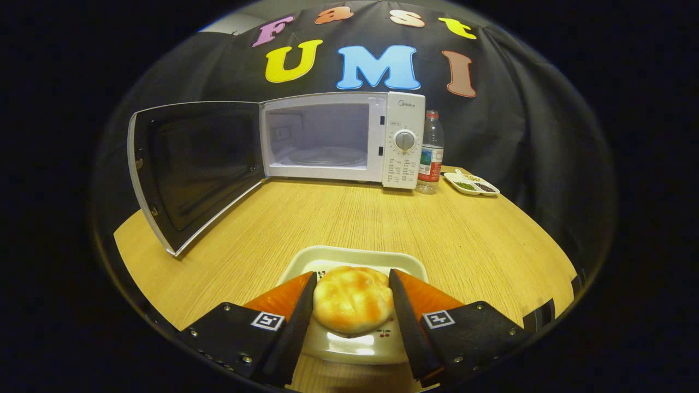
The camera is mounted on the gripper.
Find the depth of the spot at pixel (240,208).
13.0 in

Find the depth of the bun at (352,299).
4.4 in

Find the depth of the bottle at (431,153).
14.4 in

Find the depth of the spot at pixel (409,322).
2.9 in

